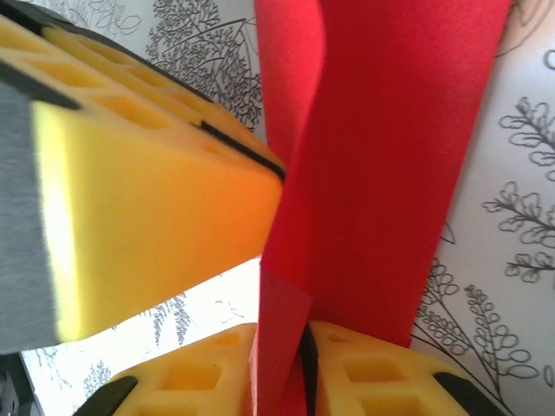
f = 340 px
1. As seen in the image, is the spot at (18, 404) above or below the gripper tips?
Below.
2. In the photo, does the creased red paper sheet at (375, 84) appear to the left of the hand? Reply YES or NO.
NO.
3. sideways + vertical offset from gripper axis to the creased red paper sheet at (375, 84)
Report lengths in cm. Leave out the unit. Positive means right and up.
(2.0, 6.5)
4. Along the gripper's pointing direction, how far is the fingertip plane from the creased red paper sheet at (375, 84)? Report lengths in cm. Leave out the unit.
1.0
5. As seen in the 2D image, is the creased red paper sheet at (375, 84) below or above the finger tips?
Above.
